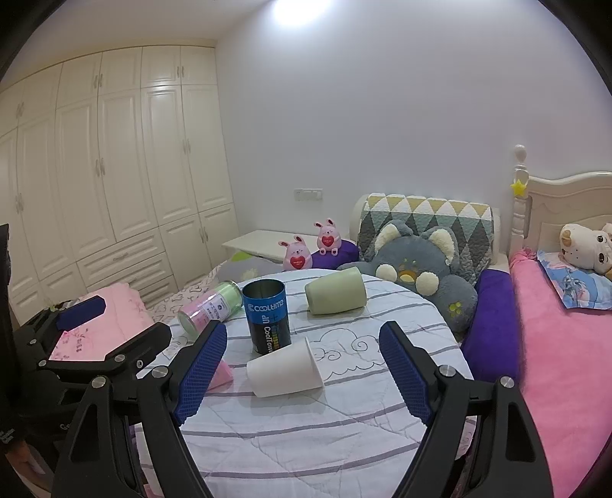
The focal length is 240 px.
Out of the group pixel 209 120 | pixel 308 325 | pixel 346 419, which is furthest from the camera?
pixel 209 120

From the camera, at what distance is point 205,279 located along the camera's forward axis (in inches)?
65.77

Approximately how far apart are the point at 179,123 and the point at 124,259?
49.05 inches

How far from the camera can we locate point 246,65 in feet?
4.712

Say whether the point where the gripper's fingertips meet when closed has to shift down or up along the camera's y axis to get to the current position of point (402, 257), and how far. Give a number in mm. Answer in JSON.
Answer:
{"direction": "up", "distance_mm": 58}

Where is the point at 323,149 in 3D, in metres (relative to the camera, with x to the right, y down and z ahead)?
(0.131, -0.706, 1.363)

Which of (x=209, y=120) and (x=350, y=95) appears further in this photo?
(x=209, y=120)

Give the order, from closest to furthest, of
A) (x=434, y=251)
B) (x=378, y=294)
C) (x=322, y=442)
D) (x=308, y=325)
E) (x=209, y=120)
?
(x=322, y=442)
(x=308, y=325)
(x=378, y=294)
(x=434, y=251)
(x=209, y=120)

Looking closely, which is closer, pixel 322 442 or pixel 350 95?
pixel 322 442

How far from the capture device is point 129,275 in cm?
155.0

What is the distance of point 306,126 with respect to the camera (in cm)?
136.2

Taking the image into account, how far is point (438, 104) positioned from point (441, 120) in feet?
0.282

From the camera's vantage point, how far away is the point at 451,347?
0.987 ft

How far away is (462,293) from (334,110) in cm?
119.0

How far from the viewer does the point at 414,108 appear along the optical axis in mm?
899

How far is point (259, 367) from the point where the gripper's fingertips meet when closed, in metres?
0.173

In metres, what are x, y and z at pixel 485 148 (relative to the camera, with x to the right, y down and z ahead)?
(0.845, -0.526, 0.748)

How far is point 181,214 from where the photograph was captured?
72.41 inches

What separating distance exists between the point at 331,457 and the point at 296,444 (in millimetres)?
43

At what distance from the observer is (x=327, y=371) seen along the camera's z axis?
310mm

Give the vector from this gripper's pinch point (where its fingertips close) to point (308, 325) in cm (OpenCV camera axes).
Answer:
(1.0, 7.6, 28.9)

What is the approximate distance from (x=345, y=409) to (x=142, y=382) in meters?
0.251

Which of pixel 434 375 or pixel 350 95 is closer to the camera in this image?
pixel 434 375

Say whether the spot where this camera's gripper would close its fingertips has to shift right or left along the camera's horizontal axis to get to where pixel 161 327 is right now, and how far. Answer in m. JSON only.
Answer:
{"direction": "left", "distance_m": 0.091}

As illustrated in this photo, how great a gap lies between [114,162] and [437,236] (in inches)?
85.33

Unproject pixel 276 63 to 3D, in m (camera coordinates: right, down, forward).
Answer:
(-0.186, -1.461, 1.270)

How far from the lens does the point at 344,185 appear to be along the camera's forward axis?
1367 millimetres
